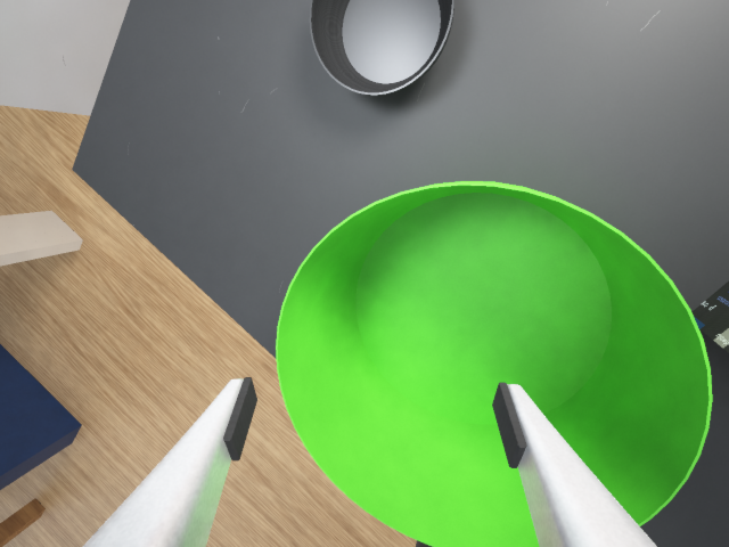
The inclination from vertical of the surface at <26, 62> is 0 degrees.
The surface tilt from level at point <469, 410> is 0 degrees.
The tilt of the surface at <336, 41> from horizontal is 58 degrees.
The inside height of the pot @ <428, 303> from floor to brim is 109 mm.
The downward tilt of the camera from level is 66 degrees.
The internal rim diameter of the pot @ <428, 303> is 210 mm.
